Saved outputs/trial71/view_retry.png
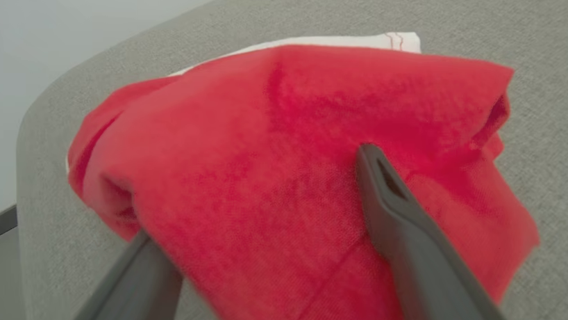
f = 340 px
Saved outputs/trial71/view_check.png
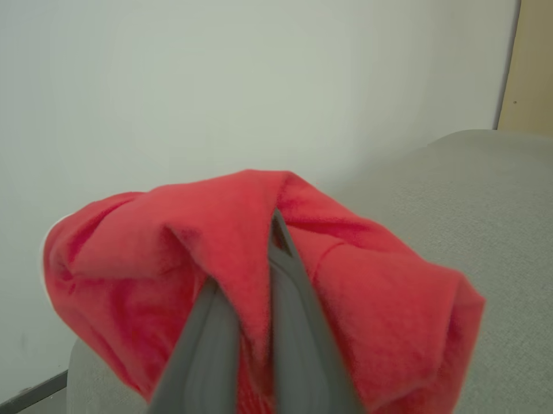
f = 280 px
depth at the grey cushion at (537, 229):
41.0cm
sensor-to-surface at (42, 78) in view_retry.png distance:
55.6cm
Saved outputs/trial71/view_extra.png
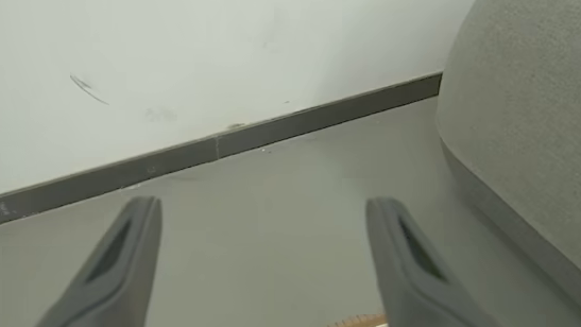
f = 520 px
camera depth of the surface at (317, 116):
87.8cm
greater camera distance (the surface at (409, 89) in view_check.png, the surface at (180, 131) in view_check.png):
the surface at (409, 89) in view_check.png
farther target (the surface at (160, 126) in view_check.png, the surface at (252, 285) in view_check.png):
the surface at (160, 126) in view_check.png
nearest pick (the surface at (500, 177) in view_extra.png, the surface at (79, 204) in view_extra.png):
the surface at (500, 177) in view_extra.png
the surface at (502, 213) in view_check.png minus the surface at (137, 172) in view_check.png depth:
-13.4cm
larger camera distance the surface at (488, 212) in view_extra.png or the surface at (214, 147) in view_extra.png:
the surface at (214, 147) in view_extra.png
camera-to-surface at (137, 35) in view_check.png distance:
50.1cm
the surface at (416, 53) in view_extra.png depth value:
89.1cm
